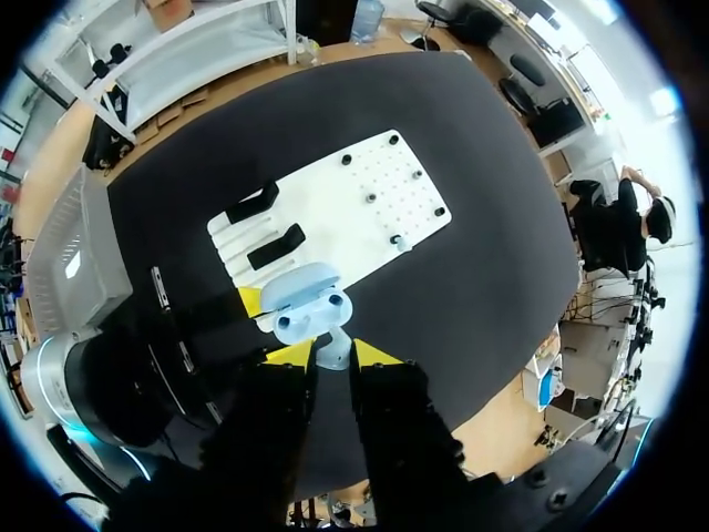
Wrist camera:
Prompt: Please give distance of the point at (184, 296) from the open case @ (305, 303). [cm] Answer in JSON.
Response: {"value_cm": 22.1}

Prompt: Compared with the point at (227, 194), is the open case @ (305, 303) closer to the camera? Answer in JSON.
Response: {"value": true}

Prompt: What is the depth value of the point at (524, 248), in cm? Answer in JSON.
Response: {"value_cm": 33.3}

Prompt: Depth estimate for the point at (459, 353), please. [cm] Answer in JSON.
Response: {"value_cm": 30.1}

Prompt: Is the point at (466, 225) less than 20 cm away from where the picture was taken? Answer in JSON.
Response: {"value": false}

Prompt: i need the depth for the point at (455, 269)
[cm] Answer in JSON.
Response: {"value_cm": 30.8}

